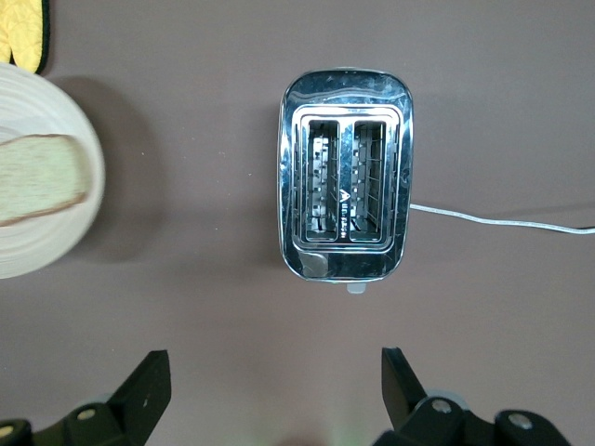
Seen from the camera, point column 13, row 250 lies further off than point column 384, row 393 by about 42.5 centimetres.
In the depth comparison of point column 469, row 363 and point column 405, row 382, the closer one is point column 405, row 382.
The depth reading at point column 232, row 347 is 64.9 centimetres.
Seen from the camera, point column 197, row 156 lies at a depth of 58.7 centimetres.
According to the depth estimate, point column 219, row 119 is 57.6 centimetres from the camera.
